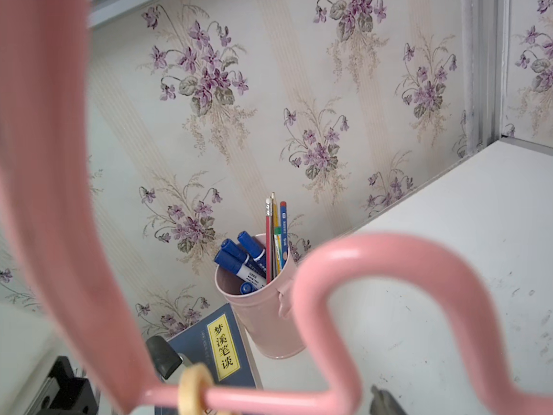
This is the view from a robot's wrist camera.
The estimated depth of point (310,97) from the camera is 50cm.
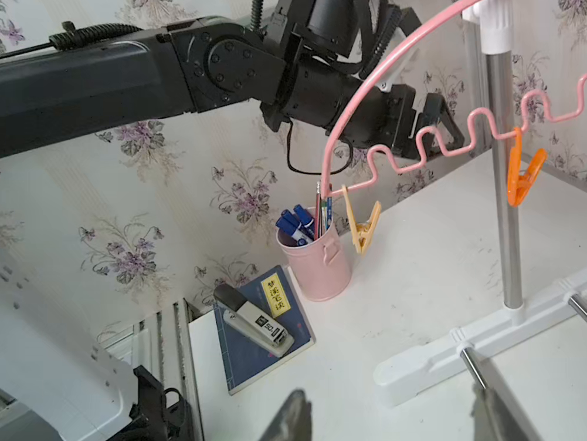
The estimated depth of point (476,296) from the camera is 56cm.
